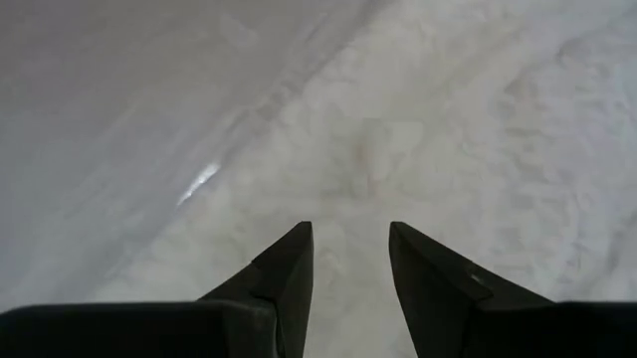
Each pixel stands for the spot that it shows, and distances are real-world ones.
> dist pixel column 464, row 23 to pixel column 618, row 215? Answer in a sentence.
That's roughly 19.8 cm.
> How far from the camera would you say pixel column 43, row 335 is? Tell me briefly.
Around 3.7 cm.
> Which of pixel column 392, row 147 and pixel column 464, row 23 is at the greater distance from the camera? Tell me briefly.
pixel column 464, row 23
